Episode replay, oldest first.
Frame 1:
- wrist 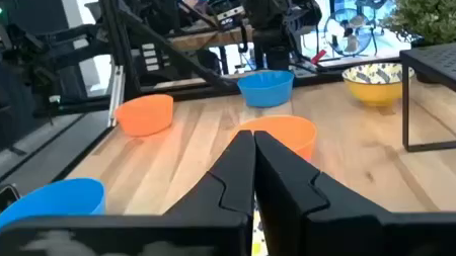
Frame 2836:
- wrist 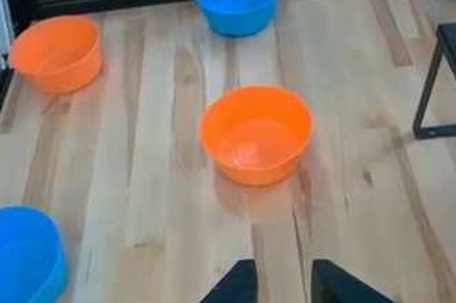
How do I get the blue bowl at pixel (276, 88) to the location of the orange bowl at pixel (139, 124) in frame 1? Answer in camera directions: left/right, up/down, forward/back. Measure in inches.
left 10.2 inches / down 2.7 inches / back 0.9 inches
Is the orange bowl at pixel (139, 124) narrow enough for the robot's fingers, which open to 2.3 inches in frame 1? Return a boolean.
false
